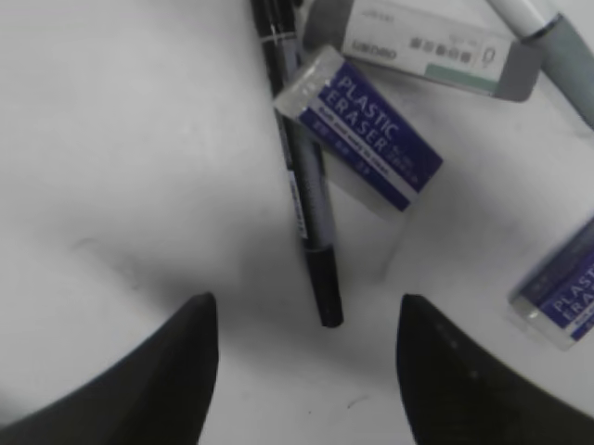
**Which one is deeper in the image, the blue-labelled eraser at (373, 141) or point (266, 427)?**
Point (266, 427)

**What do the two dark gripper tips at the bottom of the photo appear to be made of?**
Black rubber or plastic

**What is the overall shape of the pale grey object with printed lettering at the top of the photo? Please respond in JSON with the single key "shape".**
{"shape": "rectangular block"}

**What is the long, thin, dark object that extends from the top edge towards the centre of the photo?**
It is a black pen.

**Distance of point (142, 427) from the lens? Answer in mm.**
69 millimetres

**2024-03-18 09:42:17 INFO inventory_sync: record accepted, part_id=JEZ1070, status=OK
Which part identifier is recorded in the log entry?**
The recorded part identifier is JEZ1070.

**Does the black pen at (300, 176) fall at a range of less than 64 millimetres from the camera? Yes or no?**
No

